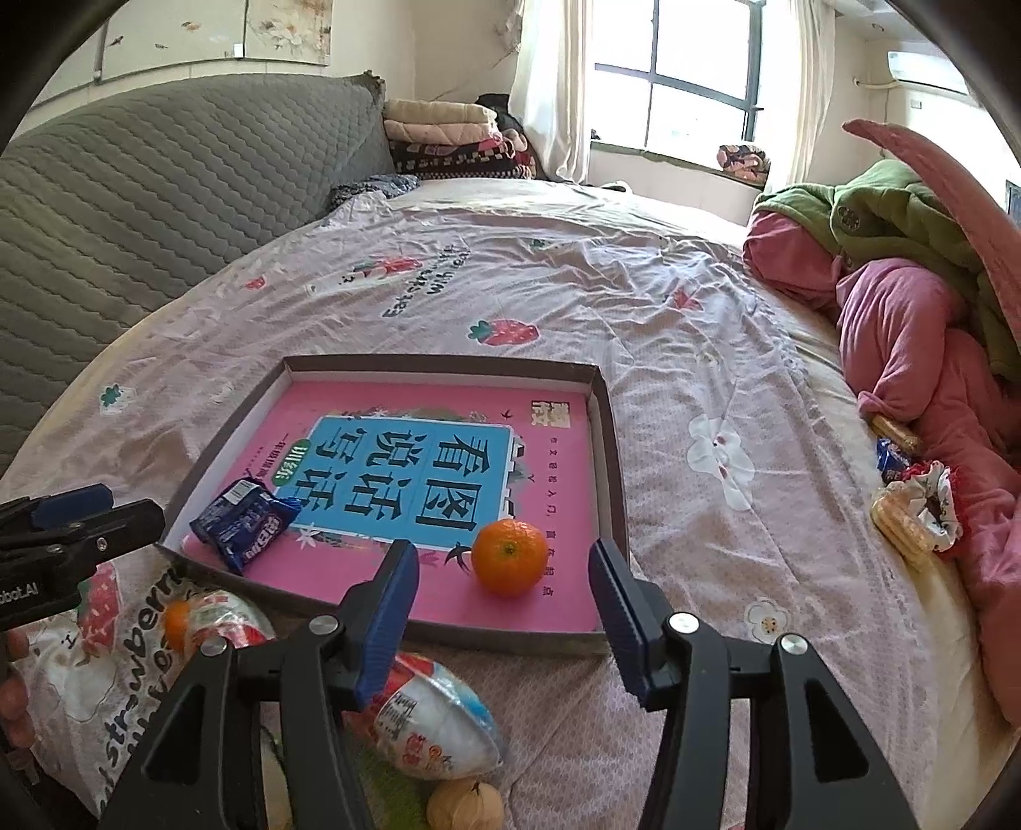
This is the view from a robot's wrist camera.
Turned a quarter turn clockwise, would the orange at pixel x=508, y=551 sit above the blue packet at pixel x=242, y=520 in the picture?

No.

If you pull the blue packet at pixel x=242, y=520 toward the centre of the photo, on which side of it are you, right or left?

Right.

